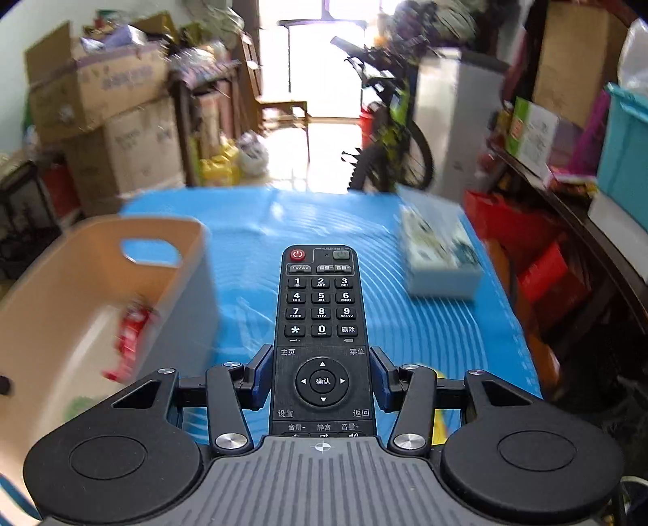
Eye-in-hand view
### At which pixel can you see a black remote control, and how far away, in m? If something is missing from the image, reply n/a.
x=320, y=320, 0.128 m

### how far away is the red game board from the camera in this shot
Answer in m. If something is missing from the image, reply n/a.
n/a

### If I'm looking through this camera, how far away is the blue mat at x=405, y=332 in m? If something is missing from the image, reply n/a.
0.315

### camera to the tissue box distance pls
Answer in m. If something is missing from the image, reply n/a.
0.324

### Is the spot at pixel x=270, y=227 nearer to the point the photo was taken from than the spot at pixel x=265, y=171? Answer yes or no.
Yes

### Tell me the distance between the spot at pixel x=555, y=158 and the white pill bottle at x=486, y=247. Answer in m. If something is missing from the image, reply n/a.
n/a

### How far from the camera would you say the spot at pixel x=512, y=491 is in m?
0.036

